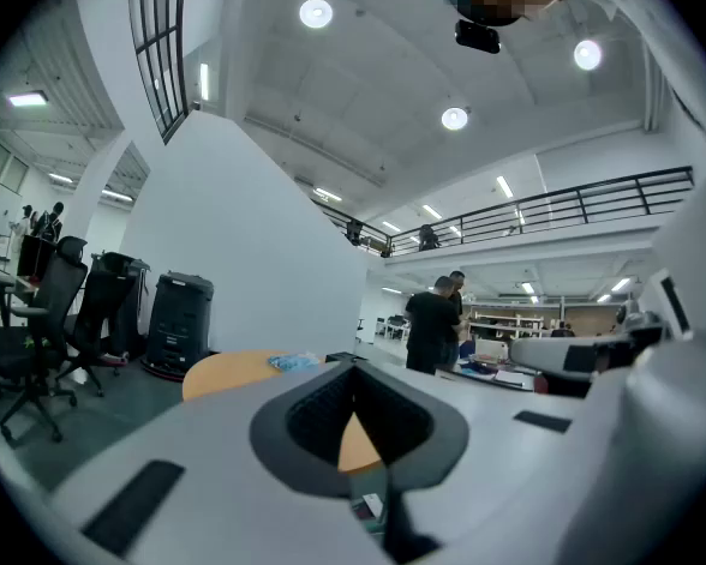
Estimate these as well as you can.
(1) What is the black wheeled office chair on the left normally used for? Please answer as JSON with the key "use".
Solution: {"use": "sitting"}
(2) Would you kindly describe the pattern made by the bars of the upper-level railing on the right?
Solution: Long, parallel black bars
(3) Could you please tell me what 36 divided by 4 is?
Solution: 36 divided by 4 is 9.
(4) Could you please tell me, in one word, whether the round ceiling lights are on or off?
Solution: On
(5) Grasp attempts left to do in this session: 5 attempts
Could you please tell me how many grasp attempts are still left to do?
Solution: There are 5 attempts left to do.
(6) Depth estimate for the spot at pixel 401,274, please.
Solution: Approximately 5.51 m.
